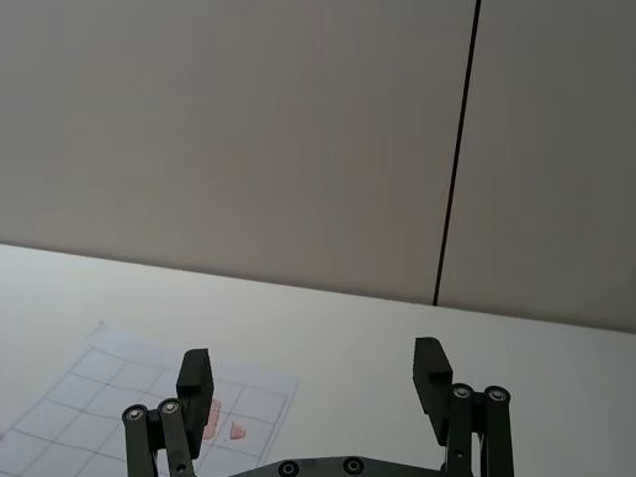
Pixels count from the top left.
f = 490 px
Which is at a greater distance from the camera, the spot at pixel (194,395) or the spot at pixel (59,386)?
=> spot at pixel (59,386)
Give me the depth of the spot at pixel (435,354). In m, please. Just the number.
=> 0.169
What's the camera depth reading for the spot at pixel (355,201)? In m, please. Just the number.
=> 0.524
